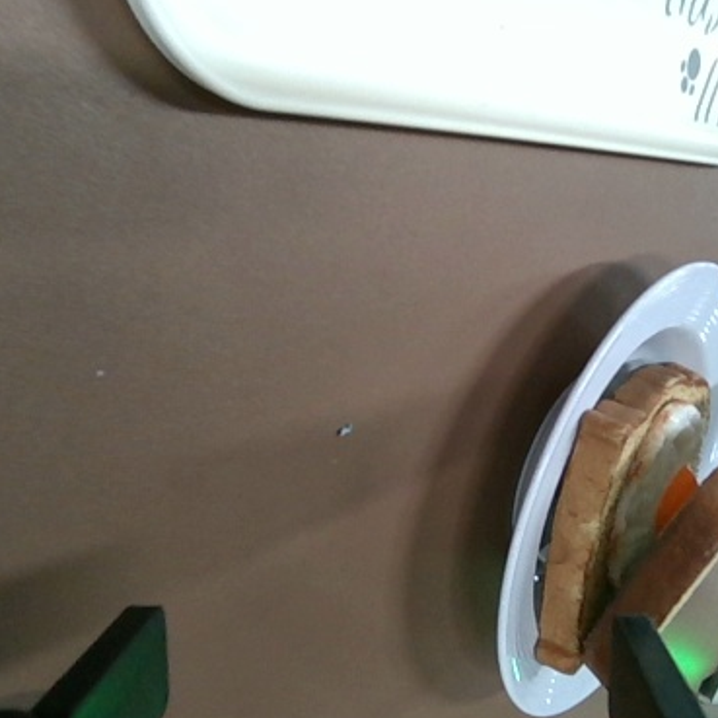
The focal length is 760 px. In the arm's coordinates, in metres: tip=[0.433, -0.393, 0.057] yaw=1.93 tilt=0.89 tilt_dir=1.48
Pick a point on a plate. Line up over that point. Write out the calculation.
Plate: pixel (687, 322)
Where the gripper would land: (213, 533)
Offset right in the picture: about 0.227 m
Offset up in the picture: about 0.001 m
Picture right, in the arm's axes = (cos(yaw), sin(yaw)) = (cos(1.93), sin(1.93)) = (-0.352, 0.936)
Picture up, in the arm's axes = (-sin(yaw), cos(yaw)) = (-0.936, -0.352)
Move = offset right * picture right + offset up * picture up = 0.227 * (-0.352, 0.936) + 0.001 * (-0.936, -0.352) = (-0.081, 0.212) m
New position = tip + move = (0.433, -0.393) + (-0.081, 0.212) = (0.352, -0.181) m
Length of the move = sqrt((-0.081)^2 + 0.212^2) = 0.227 m
Already lined up (within 0.02 m)? 0.227 >= 0.02, so no
